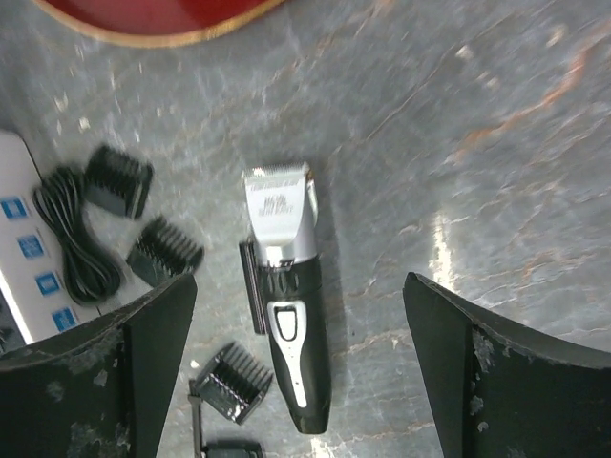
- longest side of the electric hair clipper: 17.1 cm
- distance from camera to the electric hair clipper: 22.5 cm
